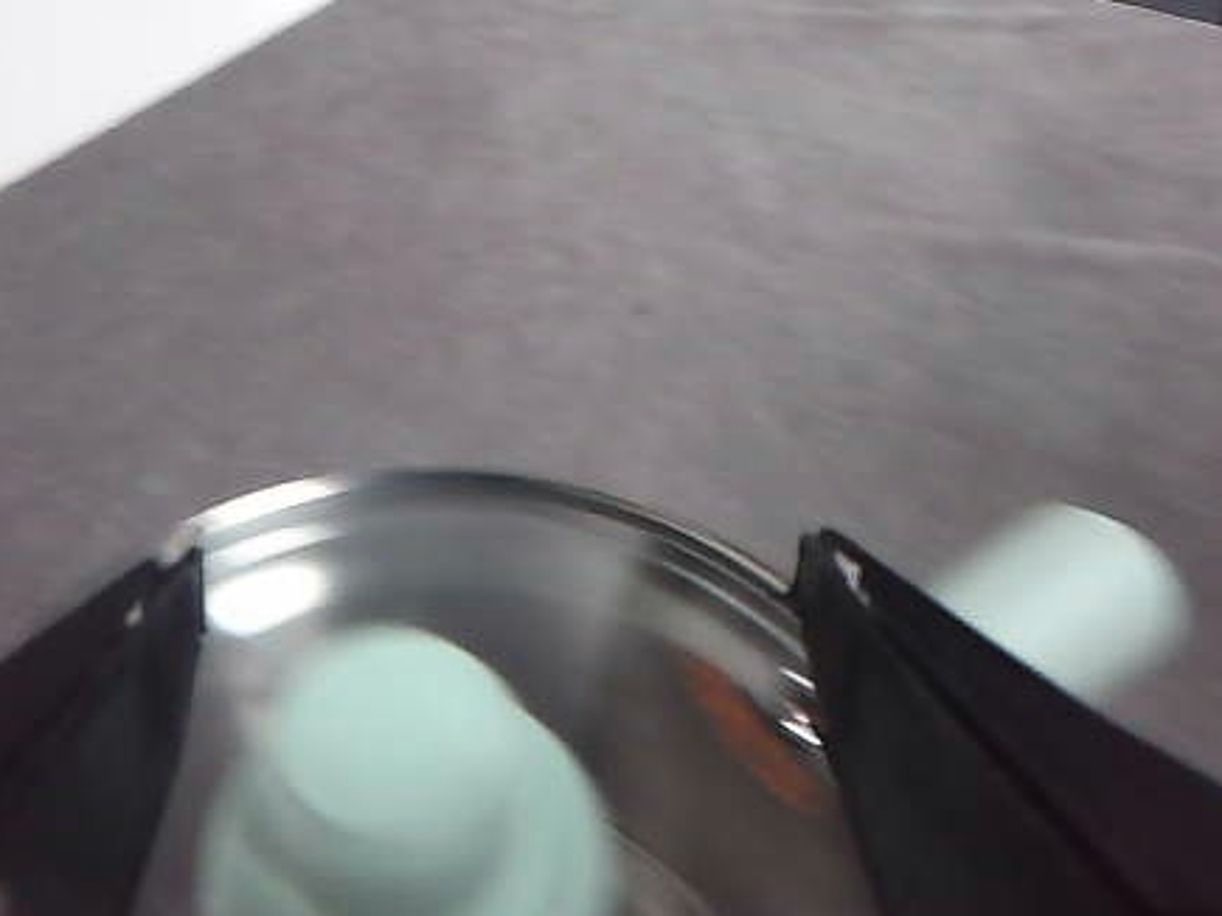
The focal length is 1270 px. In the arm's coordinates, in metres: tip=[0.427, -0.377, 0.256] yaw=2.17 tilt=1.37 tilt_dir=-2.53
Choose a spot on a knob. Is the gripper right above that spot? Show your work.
Knob: at (400, 793)
Going straight down, the gripper lands at: (552, 893)
Gap right in the image ≈ -0.016 m
Gap up in the image ≈ 0.002 m
Image right, in the arm's axes = (cos(yaw), sin(yaw)) = (cos(2.17), sin(2.17)) = (-0.564, 0.826)
Image up, in the arm's axes = (-sin(yaw), cos(yaw)) = (-0.826, -0.564)
Move = gap right × image right + gap up × image up = -0.016 × (-0.564, 0.826) + 0.002 × (-0.826, -0.564) = (0.007, -0.014) m
Goal = tip + move = (0.427, -0.377) + (0.007, -0.014) = (0.434, -0.391) m
Length of the move = √(0.007² + (-0.014)²) = 0.016 m
Lined up (within 0.02 m)? 0.016 < 0.02, so yes
